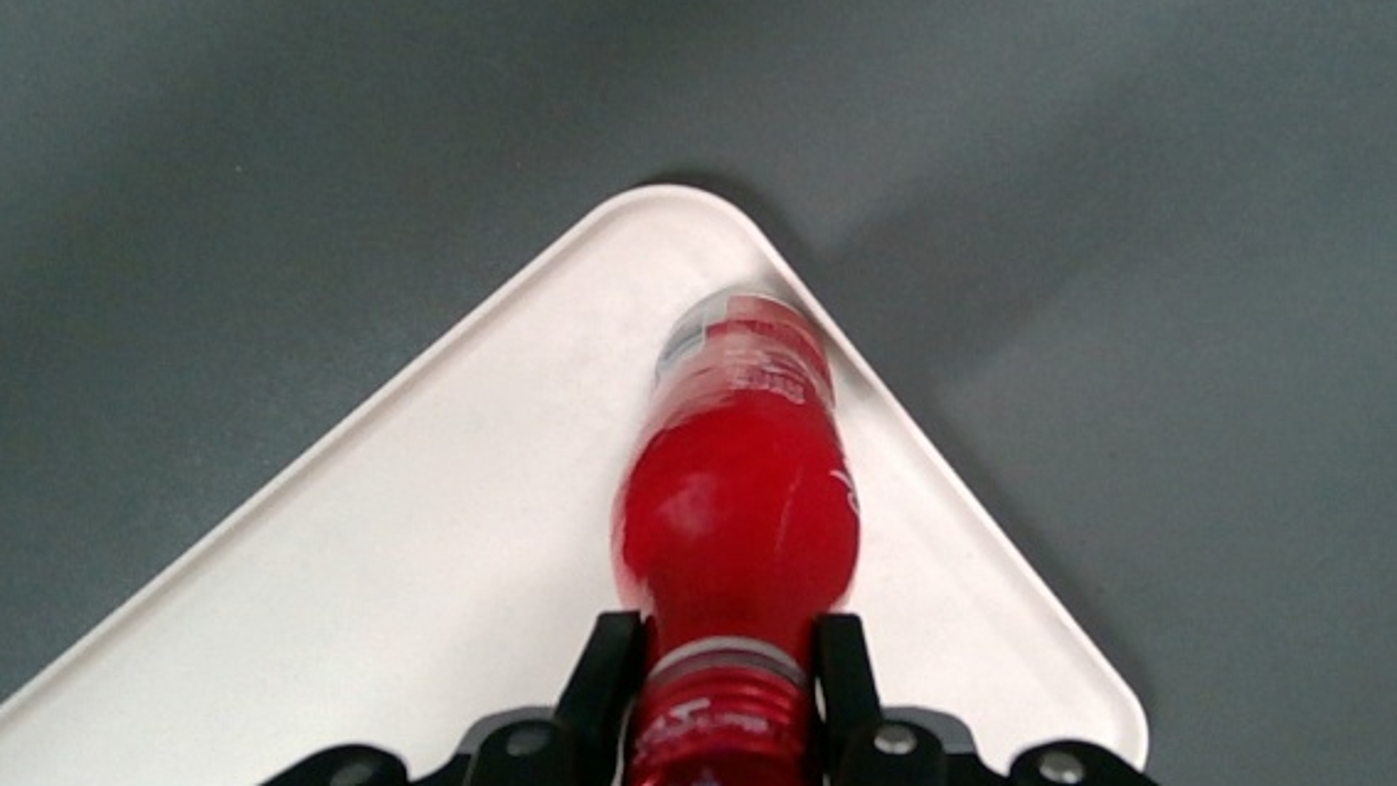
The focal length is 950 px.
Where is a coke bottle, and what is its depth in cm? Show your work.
Pixel: (735, 486)
Endpoints: (624, 597), (843, 597)
Apparent span = 843 - 624 = 219 px
Actual span ~ 3.8 cm
Distance = focal length * actual span / apparent span = 950 * 3.8 / 219 = 16.5 cm
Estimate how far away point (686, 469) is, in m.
0.175
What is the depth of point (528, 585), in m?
0.306
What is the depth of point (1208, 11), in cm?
28.4
